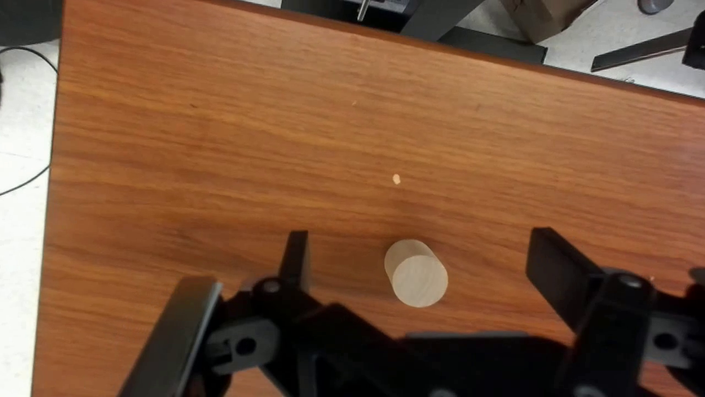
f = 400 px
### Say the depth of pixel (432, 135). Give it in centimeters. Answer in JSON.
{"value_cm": 23.7}

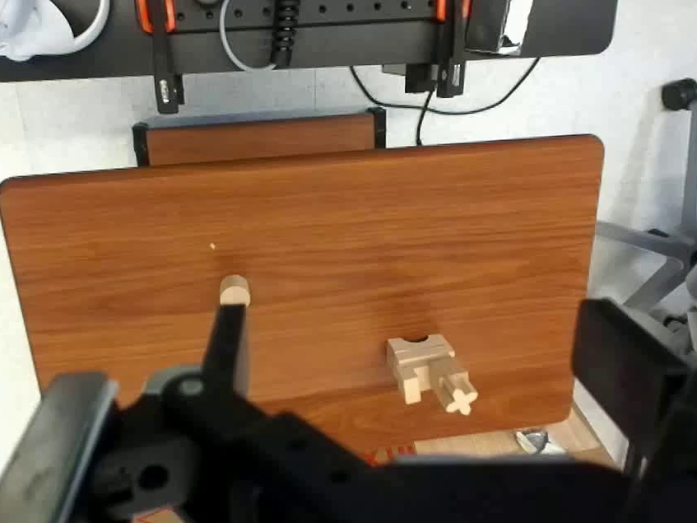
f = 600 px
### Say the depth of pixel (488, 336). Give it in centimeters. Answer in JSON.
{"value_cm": 68.8}

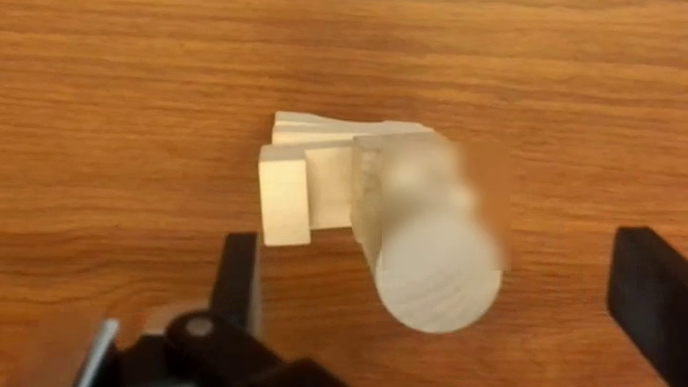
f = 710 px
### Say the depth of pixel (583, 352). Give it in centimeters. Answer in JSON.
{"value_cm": 34.0}

